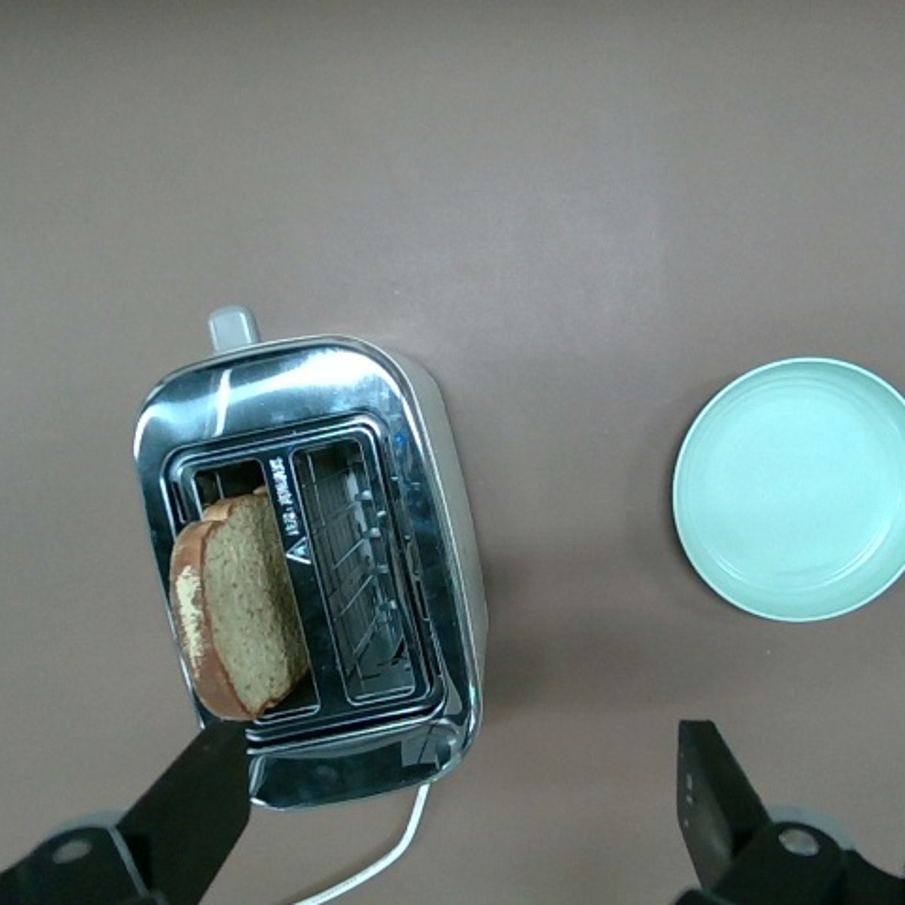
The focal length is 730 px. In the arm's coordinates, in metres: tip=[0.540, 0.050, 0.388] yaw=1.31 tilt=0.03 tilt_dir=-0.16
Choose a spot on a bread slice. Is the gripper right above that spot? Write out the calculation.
Bread slice: at (238, 632)
Where the gripper would land: (497, 481)
Gap right in the picture ≈ -0.123 m
Gap up in the picture ≈ -0.042 m
Picture right, in the arm's axes = (cos(yaw), sin(yaw)) = (cos(1.31), sin(1.31)) = (0.258, 0.966)
Picture up, in the arm's axes = (-sin(yaw), cos(yaw)) = (-0.966, 0.258)
Move = gap right * picture right + gap up * picture up = -0.123 * (0.258, 0.966) + (-0.042) * (-0.966, 0.258) = (0.009, -0.130) m
New position = tip + move = (0.540, 0.050) + (0.009, -0.130) = (0.549, -0.080) m
Length of the move = sqrt(0.009^2 + (-0.130)^2) = 0.130 m
Lined up (within 0.02 m)? 0.130 >= 0.02, so no
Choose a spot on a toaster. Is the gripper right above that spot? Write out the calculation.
Toaster: at (330, 423)
Where the gripper would land: (497, 481)
Gap right in the picture ≈ -0.080 m
Gap up in the picture ≈ 0.057 m
Picture right, in the arm's axes = (cos(yaw), sin(yaw)) = (cos(1.31), sin(1.31)) = (0.258, 0.966)
Picture up, in the arm's axes = (-sin(yaw), cos(yaw)) = (-0.966, 0.258)
Move = gap right * picture right + gap up * picture up = -0.080 * (0.258, 0.966) + 0.057 * (-0.966, 0.258) = (-0.076, -0.063) m
New position = tip + move = (0.540, 0.050) + (-0.076, -0.063) = (0.464, -0.013) m
Length of the move = sqrt((-0.076)^2 + (-0.063)^2) = 0.099 m
Lined up (within 0.02 m)? 0.099 >= 0.02, so no
